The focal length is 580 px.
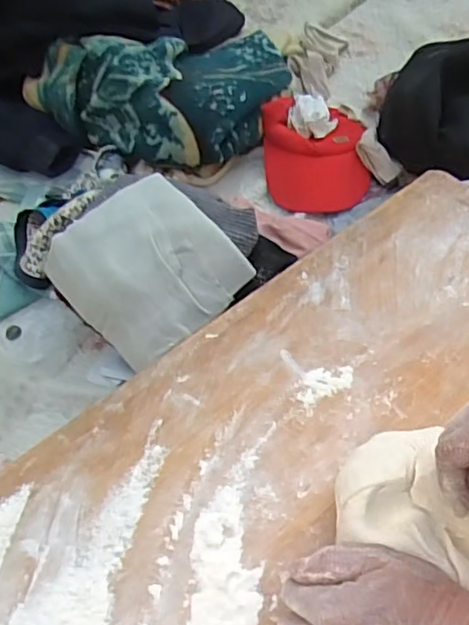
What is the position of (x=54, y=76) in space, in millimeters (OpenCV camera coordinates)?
(-287, -378, 928)

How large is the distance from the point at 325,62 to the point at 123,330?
2.228 ft

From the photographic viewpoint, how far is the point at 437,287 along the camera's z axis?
1.647 ft

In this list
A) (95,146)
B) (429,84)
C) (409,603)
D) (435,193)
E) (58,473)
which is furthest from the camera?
(95,146)

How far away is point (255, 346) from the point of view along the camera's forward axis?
48.4cm

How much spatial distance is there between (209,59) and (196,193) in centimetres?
39.0

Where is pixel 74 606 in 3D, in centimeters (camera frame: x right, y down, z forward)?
(-10.5, 19.3, 38.9)

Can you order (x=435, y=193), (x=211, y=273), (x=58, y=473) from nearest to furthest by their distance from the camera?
(x=58, y=473), (x=435, y=193), (x=211, y=273)

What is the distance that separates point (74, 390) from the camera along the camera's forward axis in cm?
77.2

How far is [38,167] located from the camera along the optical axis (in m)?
0.932

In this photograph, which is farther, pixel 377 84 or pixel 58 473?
pixel 377 84

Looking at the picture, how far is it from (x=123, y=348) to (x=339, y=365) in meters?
0.350

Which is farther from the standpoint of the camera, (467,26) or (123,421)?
(467,26)

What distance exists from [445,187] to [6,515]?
0.478m

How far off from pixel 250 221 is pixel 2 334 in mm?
395

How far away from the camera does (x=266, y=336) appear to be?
1.597 ft

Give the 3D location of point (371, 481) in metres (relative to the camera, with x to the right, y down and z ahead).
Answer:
(0.088, 0.107, 0.371)

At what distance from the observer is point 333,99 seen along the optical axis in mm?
1046

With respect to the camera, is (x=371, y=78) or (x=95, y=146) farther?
(x=371, y=78)

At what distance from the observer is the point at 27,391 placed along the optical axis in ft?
2.567

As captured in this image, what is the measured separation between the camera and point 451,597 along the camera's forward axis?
32.6 centimetres

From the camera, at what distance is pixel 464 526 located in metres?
0.348

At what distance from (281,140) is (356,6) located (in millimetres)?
504
